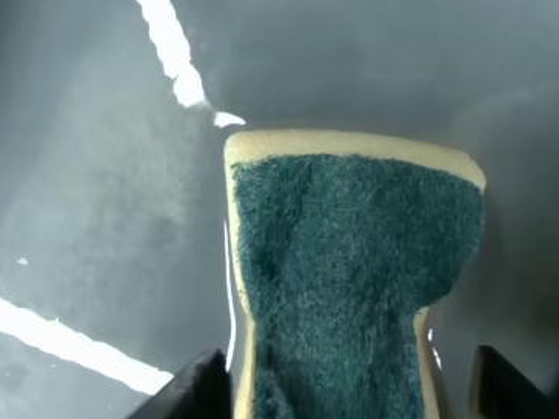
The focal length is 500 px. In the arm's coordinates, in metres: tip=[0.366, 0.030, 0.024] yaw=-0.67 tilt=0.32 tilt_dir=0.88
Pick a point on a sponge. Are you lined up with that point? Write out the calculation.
Sponge: at (356, 205)
Where the gripper would land: (346, 374)
Gap right in the picture ~ 0.001 m
Gap up in the picture ~ 0.033 m
Picture right, in the arm's axes = (cos(yaw), sin(yaw)) = (cos(-0.67), sin(-0.67)) = (0.784, -0.621)
Picture up, in the arm's axes = (-sin(yaw), cos(yaw)) = (0.621, 0.784)
Move = gap right * picture right + gap up * picture up = 0.001 * (0.784, -0.621) + 0.033 * (0.621, 0.784) = (0.021, 0.025) m
Target = tip + move = (0.366, 0.030) + (0.021, 0.025) = (0.387, 0.055) m
Distance to move = sqrt(0.021**2 + 0.025**2) = 0.033 m
Lined up (within 0.02 m)? 0.033 >= 0.02, so no
